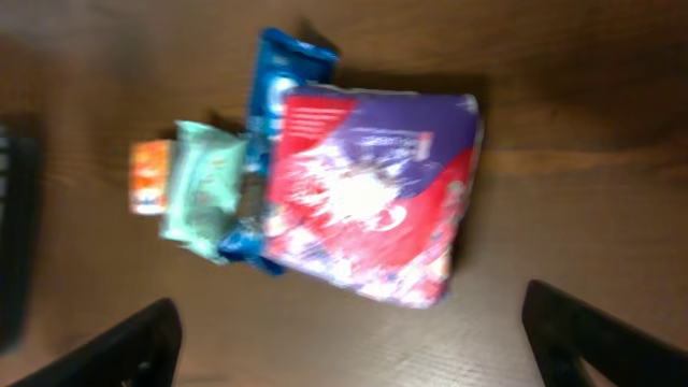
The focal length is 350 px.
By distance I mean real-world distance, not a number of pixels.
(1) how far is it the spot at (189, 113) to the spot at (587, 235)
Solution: Approx. 36.3cm.
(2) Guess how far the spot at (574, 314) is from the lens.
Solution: Approx. 7.4cm.
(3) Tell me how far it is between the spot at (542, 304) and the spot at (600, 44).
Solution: Approx. 19.4cm.
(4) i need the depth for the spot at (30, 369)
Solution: Approx. 49.2cm.
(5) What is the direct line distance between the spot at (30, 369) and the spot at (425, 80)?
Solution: Approx. 64.7cm.
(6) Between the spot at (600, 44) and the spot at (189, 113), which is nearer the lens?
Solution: The spot at (600, 44).
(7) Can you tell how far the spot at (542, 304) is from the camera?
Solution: Approx. 8.5cm.
